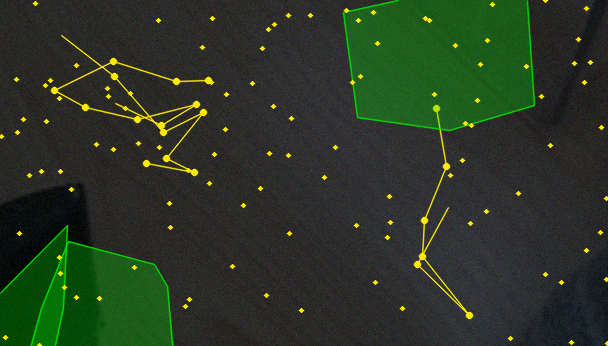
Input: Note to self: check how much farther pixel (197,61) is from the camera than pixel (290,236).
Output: Approx. 3.7 cm.
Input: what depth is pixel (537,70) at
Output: Approx. 21.5 cm.
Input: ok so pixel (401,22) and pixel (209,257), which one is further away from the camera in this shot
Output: Pixel (401,22).
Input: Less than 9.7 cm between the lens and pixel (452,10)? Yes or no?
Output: No.
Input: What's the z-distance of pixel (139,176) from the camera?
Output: Approx. 21.8 cm.
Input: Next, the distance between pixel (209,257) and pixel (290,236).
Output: Approx. 2.5 cm.
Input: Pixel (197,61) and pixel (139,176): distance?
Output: Approx. 4.8 cm.
